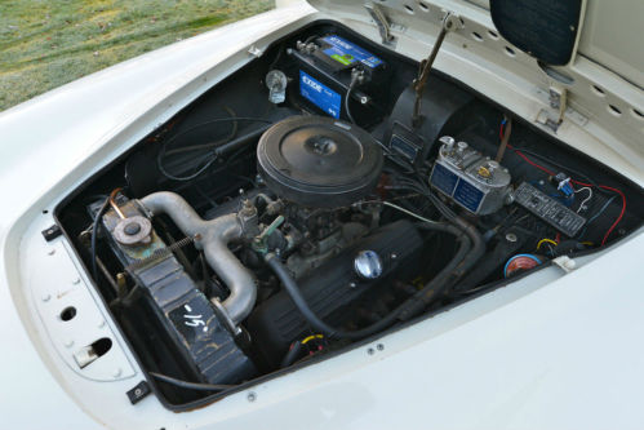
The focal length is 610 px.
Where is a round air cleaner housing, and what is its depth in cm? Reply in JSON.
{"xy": [319, 162], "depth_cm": 173.4}
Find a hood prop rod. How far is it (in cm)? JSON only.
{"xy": [429, 65], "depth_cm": 191.9}
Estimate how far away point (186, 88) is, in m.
2.18
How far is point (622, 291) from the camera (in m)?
1.59
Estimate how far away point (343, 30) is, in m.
2.48
